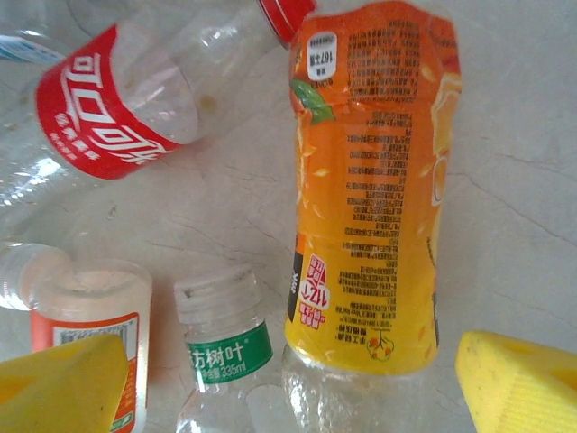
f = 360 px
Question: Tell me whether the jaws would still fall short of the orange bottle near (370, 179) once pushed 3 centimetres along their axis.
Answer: Yes.

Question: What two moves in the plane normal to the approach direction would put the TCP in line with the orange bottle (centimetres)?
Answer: 2.6 to the right and 3.3 up

